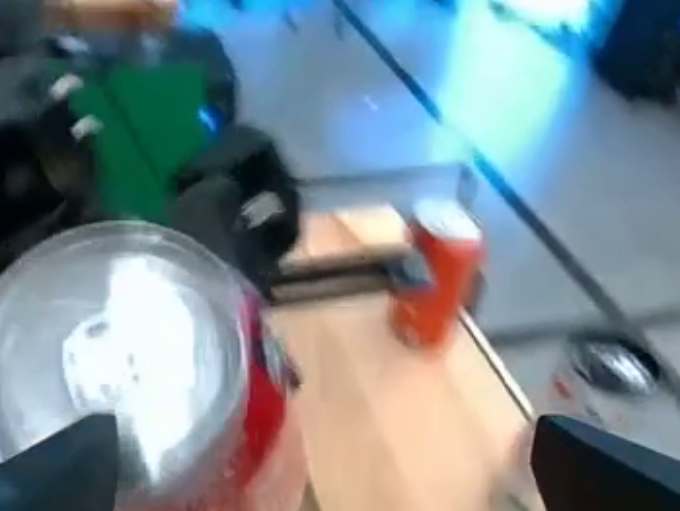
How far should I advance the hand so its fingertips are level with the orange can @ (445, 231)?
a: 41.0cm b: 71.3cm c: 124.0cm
a
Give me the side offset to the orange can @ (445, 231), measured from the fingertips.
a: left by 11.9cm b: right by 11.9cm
b
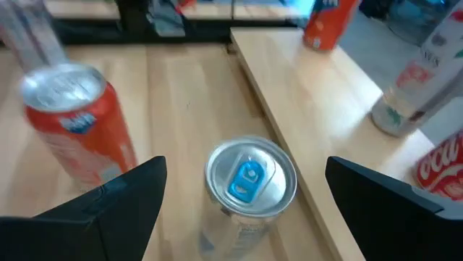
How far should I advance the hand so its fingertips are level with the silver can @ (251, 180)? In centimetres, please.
1.8cm.
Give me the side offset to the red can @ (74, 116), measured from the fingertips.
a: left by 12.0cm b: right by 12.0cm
a
